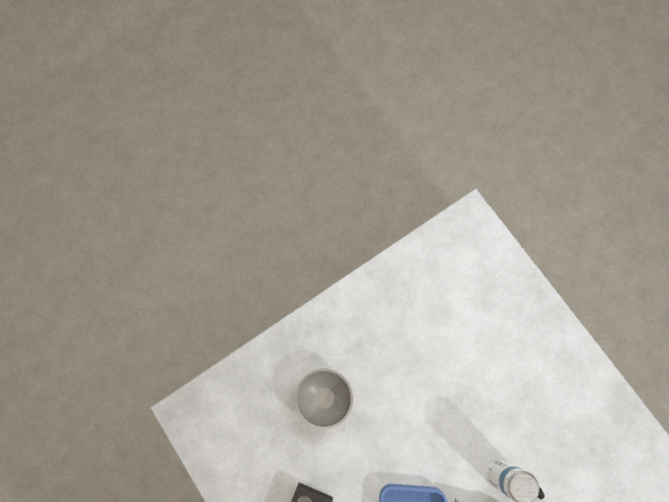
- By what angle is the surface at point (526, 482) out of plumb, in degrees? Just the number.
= 90
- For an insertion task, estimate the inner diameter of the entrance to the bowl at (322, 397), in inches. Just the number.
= 4.0
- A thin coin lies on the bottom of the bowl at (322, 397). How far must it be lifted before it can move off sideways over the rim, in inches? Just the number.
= 1.3
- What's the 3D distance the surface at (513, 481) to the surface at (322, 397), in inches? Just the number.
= 14.6
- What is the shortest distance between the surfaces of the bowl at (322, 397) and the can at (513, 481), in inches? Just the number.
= 11.0
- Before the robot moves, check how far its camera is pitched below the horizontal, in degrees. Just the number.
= 77
